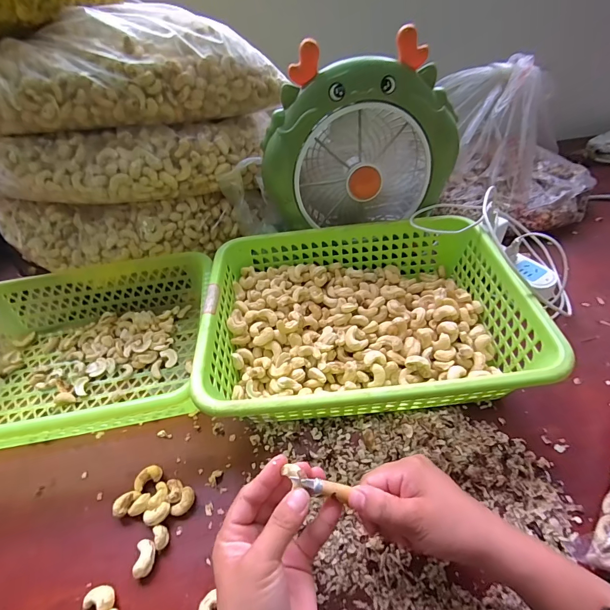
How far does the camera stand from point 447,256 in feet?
1.628

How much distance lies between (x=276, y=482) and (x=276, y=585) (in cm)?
6.2

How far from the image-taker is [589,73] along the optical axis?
1.197 m

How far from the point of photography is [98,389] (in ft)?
1.418

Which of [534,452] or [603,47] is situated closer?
[534,452]

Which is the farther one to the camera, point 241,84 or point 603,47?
point 603,47

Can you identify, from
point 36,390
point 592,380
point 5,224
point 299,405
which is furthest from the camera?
point 5,224

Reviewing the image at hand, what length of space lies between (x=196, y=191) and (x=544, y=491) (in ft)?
1.710

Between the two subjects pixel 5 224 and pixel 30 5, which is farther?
pixel 5 224

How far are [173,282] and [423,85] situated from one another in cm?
41.7

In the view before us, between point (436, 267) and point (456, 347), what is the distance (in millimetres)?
155

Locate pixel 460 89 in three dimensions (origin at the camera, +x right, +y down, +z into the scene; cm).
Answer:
(26.8, -37.1, 59.3)

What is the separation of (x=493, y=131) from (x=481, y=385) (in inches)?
18.24

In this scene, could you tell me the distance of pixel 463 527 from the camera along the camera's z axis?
23.1cm

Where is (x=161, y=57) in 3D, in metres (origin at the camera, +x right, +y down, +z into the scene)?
(-0.170, -0.294, 0.409)

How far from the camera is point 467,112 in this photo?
0.589 metres

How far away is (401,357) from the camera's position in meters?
0.399

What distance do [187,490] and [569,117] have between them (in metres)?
1.784

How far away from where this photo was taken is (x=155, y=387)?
1.395ft

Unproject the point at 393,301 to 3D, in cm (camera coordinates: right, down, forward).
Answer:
(11.3, -0.5, 44.1)

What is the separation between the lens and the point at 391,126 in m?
0.533

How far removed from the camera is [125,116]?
1.398 feet

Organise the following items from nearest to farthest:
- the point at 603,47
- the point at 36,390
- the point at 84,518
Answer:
1. the point at 84,518
2. the point at 36,390
3. the point at 603,47
